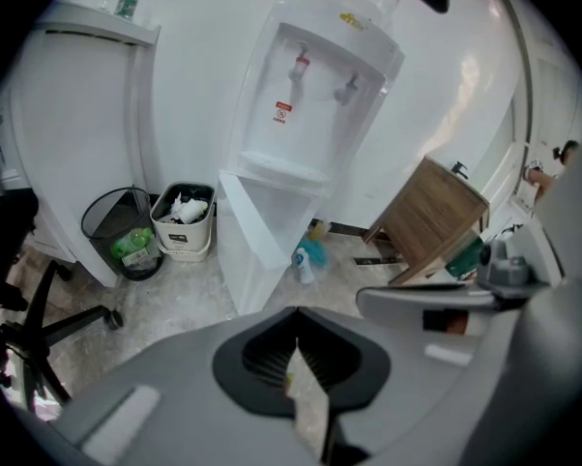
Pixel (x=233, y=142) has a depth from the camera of 27.1 centimetres.
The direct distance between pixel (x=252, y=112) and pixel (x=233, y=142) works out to 7.4 centimetres.
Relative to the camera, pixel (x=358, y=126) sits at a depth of 27.8 centimetres.
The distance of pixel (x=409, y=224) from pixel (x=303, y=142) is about 83.6 centimetres.
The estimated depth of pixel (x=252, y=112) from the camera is 24.6 centimetres.
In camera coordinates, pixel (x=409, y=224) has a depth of 75.1 centimetres.
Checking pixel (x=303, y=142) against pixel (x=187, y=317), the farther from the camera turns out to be pixel (x=187, y=317).
